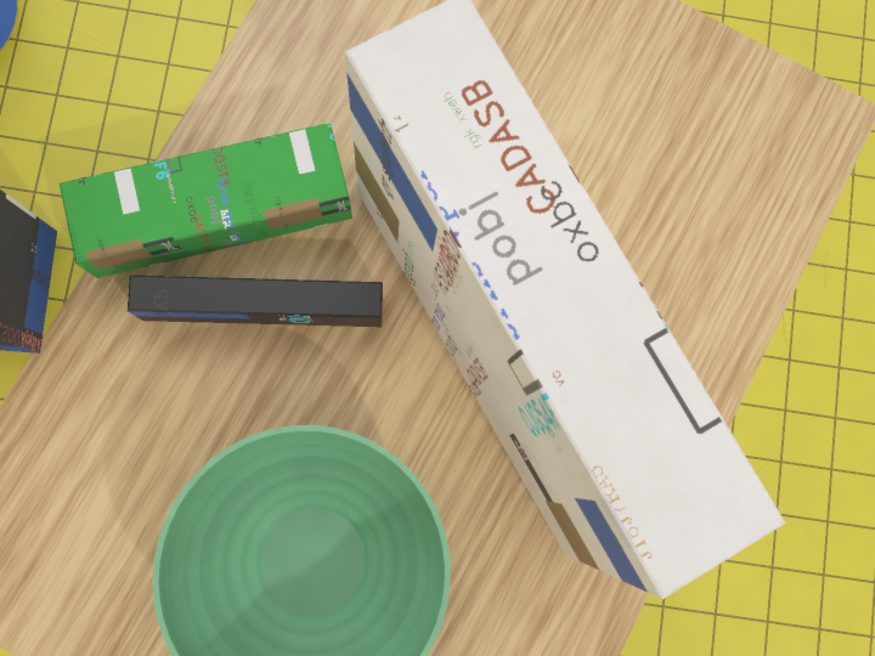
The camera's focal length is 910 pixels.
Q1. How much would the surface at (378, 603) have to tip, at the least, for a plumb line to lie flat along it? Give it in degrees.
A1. 48 deg.

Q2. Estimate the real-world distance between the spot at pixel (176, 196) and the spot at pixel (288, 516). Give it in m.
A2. 0.13 m.

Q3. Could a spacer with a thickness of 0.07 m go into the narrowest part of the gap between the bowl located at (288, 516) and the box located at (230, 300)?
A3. No.

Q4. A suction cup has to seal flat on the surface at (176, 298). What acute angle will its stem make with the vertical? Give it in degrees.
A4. 0 deg.

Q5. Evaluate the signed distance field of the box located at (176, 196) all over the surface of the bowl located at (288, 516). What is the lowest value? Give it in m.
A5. 0.08 m.

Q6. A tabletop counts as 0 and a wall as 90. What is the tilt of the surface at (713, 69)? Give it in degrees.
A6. 0 deg.

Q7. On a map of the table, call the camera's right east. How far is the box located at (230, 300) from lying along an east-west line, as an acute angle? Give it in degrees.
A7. 1 deg.

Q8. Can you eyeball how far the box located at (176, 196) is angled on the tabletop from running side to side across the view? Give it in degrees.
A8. 15 deg.

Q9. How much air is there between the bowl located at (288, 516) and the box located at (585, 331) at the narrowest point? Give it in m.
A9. 0.04 m.

